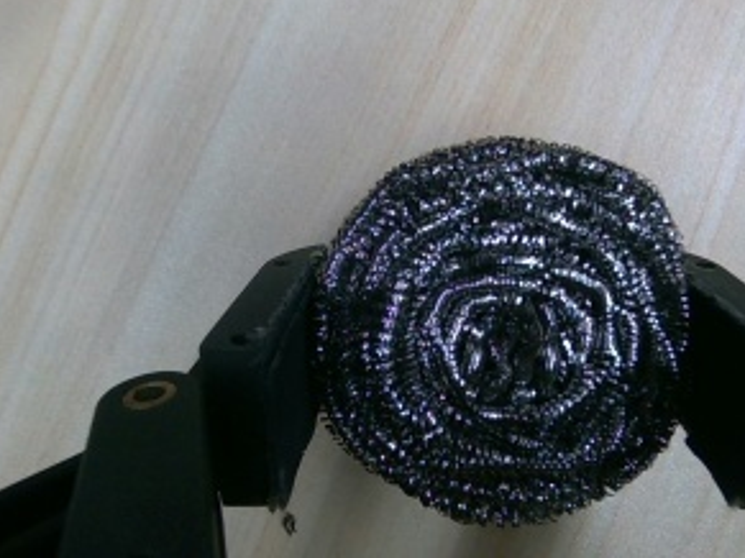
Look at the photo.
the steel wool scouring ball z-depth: 0.077 m
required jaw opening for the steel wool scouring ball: 0.054 m
